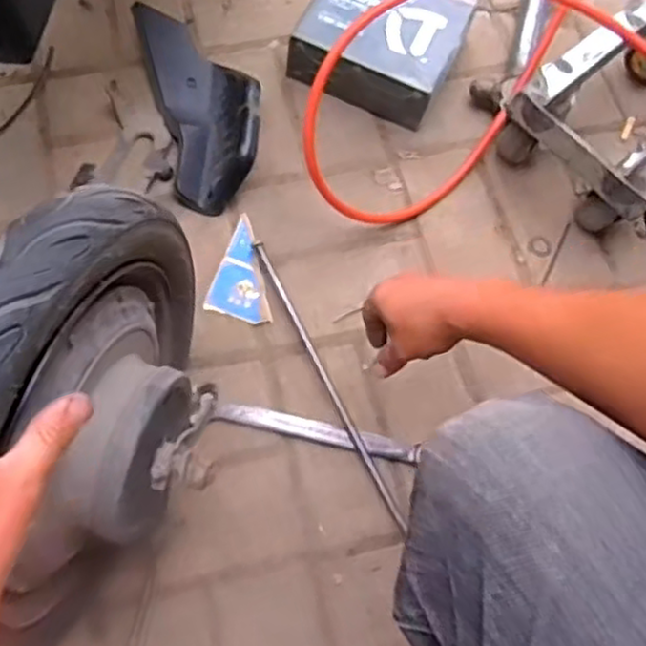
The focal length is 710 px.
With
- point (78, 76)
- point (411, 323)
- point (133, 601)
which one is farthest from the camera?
point (78, 76)

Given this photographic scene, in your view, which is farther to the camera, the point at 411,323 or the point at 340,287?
the point at 340,287

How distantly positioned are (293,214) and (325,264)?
0.069m

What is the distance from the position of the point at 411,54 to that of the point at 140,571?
0.605 m

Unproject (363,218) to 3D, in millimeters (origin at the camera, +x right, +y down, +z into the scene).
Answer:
(41, -115, 763)

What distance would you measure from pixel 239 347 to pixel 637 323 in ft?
1.395

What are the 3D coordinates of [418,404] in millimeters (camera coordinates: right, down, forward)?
(94, 79, 755)

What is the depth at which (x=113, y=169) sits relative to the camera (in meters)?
0.793

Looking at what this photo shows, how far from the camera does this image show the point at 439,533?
418 mm

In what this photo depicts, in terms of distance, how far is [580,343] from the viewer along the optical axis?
42.9cm

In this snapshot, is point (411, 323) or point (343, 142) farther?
point (343, 142)

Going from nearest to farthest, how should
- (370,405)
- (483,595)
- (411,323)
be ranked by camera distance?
(483,595) < (411,323) < (370,405)

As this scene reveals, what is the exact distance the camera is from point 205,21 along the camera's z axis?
2.819 ft

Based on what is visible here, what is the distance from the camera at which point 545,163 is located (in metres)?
0.839

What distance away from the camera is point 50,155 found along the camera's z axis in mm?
777

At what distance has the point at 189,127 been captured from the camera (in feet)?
2.583

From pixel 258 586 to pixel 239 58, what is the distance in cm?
59.4

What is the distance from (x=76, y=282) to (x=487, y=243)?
0.516 meters

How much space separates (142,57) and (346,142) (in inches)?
10.69

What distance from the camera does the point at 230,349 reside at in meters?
0.739

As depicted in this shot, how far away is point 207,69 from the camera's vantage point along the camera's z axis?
836mm

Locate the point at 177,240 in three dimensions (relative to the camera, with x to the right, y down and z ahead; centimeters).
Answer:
(-11.9, -6.8, 56.2)

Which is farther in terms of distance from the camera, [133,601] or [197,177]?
[197,177]
